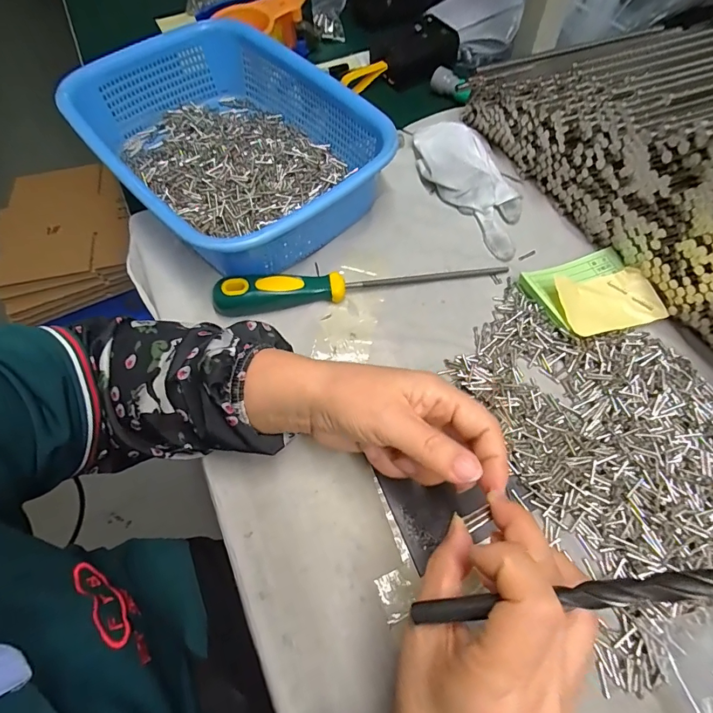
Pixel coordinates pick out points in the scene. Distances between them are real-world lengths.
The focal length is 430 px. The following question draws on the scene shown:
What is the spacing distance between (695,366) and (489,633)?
0.30m

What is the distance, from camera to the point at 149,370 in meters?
0.27

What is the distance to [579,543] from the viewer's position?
0.28 metres

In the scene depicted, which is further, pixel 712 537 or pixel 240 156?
pixel 240 156

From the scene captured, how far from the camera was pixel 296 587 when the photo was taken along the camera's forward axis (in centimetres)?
26.7

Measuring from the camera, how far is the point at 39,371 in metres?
0.25

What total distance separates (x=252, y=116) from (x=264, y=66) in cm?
5.0

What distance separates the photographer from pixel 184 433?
273mm

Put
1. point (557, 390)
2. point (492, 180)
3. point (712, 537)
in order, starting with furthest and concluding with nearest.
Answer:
point (492, 180) → point (557, 390) → point (712, 537)

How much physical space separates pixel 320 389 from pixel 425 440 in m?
0.07

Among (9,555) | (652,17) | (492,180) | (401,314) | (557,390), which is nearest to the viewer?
(9,555)

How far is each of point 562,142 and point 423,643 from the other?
0.39 m

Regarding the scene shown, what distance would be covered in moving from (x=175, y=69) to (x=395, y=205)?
275mm

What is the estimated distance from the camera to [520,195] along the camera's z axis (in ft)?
1.34

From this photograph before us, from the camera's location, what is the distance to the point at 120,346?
0.28 metres

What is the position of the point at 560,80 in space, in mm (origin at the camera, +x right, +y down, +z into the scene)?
(172, -232, 358)

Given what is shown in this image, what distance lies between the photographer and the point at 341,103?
1.289 ft

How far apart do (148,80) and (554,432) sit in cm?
50.8

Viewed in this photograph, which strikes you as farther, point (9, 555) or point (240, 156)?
point (240, 156)

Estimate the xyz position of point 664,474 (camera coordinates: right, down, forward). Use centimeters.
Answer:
(20.2, 7.8, 28.0)

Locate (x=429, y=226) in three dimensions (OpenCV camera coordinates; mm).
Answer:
(70, -125, 409)

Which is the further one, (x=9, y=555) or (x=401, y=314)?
(x=401, y=314)

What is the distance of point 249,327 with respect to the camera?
11.32 inches
